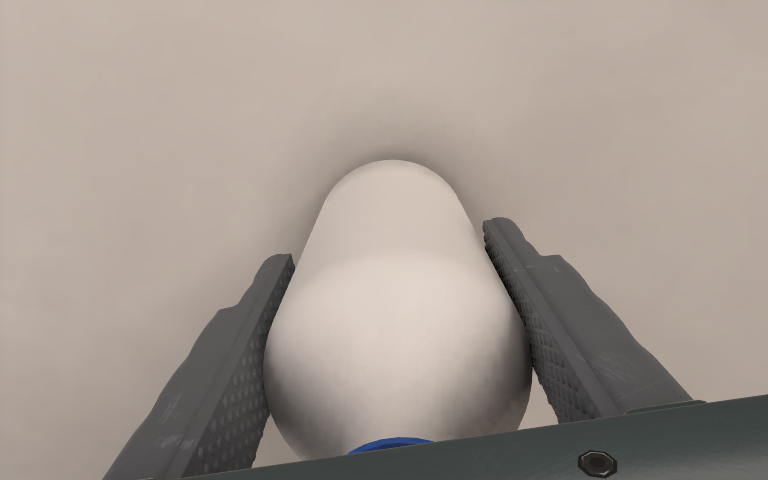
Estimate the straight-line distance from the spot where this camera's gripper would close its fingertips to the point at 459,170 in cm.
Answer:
8.9

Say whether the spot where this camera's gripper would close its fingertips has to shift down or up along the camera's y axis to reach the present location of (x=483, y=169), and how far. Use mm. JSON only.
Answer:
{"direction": "up", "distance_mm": 46}

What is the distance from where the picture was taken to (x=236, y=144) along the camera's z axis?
0.271m

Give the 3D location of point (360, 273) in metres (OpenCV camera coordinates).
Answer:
(-0.006, 0.008, 0.131)

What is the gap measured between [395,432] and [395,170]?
0.480 feet

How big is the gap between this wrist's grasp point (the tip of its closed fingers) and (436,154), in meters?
0.087

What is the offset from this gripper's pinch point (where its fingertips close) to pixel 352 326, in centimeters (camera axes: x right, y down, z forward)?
(-1.0, 1.1, -8.4)

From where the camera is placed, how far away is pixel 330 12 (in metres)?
0.251

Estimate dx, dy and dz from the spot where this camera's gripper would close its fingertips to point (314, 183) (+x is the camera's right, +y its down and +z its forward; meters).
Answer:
(-0.039, -0.039, 0.069)

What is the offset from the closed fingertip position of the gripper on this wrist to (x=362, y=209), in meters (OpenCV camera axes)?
(-0.010, -0.020, -0.029)

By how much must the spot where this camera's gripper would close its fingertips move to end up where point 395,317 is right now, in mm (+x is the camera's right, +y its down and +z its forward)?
(0, 8, -85)

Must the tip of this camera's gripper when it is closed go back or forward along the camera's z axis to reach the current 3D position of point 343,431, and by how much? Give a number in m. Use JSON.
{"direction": "back", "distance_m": 0.094}

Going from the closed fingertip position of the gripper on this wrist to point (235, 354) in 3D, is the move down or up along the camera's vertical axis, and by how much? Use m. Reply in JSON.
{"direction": "down", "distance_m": 0.020}

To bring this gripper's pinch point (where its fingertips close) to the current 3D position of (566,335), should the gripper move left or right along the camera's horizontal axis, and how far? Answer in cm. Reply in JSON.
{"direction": "right", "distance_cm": 3.8}

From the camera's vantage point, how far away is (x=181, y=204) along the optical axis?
28.1 cm

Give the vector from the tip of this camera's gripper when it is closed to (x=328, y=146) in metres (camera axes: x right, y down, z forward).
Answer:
(-0.031, -0.058, 0.063)

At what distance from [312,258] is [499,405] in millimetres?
67

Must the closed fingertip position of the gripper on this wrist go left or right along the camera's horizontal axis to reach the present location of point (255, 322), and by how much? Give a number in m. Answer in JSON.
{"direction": "left", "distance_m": 0.040}

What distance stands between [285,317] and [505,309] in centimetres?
5.7

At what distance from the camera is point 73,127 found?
268 millimetres
